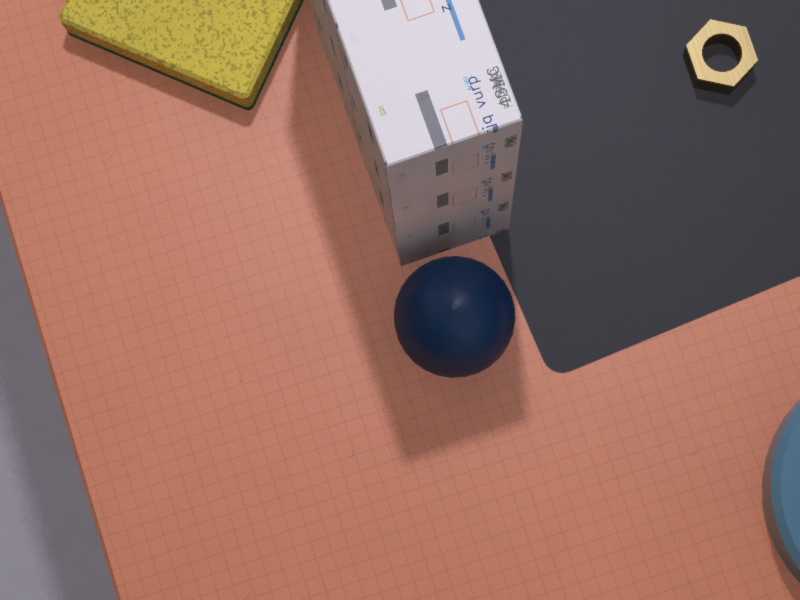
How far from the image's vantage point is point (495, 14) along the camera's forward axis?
99.5 centimetres

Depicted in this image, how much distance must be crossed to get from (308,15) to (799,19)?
0.838ft

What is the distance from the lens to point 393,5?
0.776m

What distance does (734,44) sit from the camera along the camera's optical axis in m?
0.979

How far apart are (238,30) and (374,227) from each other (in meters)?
0.122

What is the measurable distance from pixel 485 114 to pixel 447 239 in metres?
0.185

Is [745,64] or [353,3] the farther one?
[745,64]

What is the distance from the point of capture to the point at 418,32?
2.540 feet

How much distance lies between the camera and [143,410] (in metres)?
0.965

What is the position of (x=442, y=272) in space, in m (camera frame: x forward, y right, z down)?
(0.918, 0.020, -0.013)

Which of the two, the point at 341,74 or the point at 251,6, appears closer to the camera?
the point at 341,74

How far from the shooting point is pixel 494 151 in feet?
2.633

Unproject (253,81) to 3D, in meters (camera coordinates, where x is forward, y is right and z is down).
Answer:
(0.968, -0.074, -0.111)

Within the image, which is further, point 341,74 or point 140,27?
point 140,27

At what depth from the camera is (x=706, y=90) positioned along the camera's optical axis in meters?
0.984

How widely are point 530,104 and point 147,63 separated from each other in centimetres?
19.9

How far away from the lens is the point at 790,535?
910 millimetres
